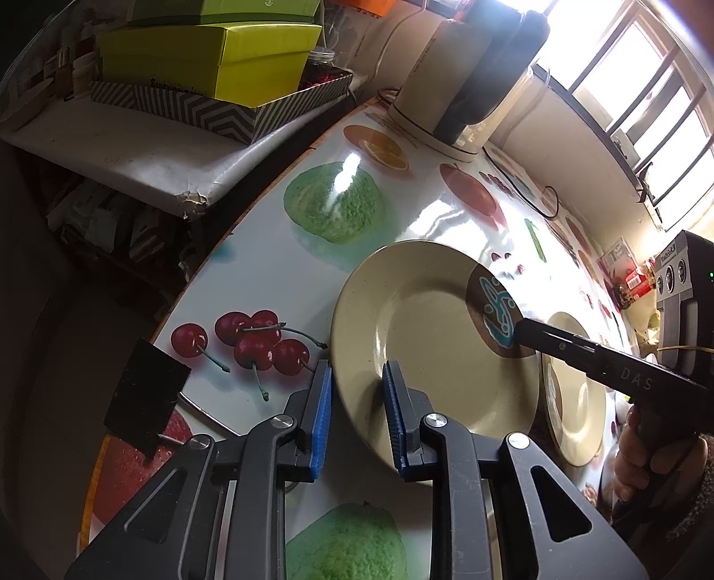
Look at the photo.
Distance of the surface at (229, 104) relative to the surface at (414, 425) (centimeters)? 24.4
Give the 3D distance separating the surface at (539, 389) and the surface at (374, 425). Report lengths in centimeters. 13.9
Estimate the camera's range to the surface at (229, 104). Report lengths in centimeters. 16.1
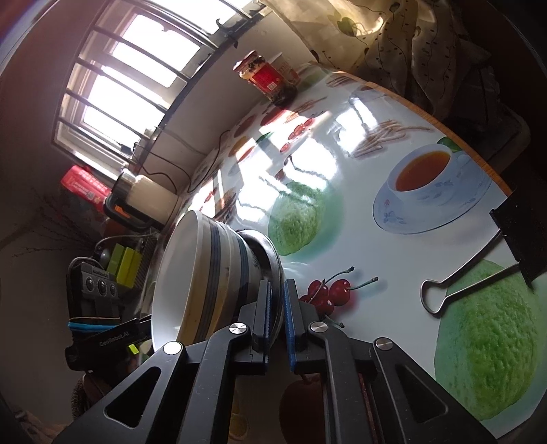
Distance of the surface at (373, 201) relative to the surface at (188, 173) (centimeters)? 77.0
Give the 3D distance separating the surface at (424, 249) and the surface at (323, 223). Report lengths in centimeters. 8.9
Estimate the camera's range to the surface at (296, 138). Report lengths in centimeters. 27.9
